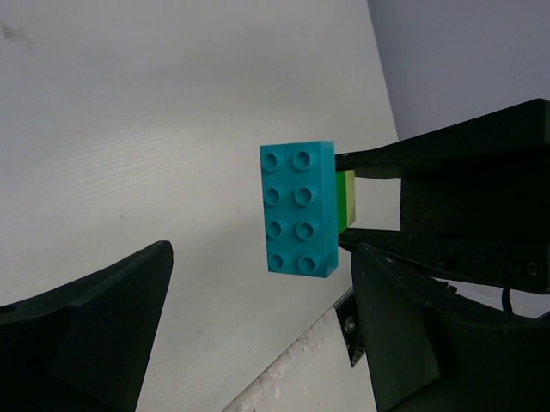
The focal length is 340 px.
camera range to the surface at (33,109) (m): 0.285
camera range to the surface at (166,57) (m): 0.369
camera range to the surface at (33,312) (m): 0.072
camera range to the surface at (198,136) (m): 0.393
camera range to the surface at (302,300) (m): 0.504
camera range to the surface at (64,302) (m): 0.081
